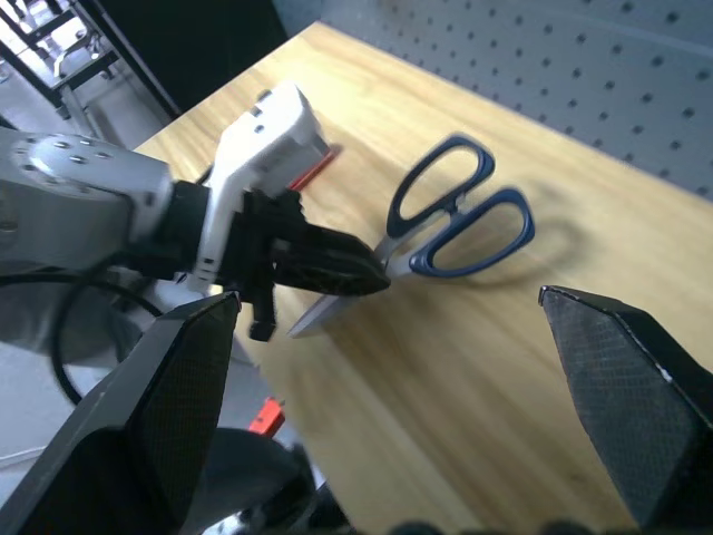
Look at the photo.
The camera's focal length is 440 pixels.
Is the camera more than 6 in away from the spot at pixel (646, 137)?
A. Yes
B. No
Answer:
A. Yes
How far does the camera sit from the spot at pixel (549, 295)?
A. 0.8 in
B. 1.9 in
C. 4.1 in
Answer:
C. 4.1 in
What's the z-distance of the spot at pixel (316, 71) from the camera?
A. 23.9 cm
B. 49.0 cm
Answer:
B. 49.0 cm
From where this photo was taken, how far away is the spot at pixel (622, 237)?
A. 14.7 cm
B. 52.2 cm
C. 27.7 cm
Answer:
C. 27.7 cm
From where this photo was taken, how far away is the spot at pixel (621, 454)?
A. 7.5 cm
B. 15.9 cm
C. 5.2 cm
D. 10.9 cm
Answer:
A. 7.5 cm
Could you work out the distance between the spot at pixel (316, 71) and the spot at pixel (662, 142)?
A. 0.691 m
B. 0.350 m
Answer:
B. 0.350 m
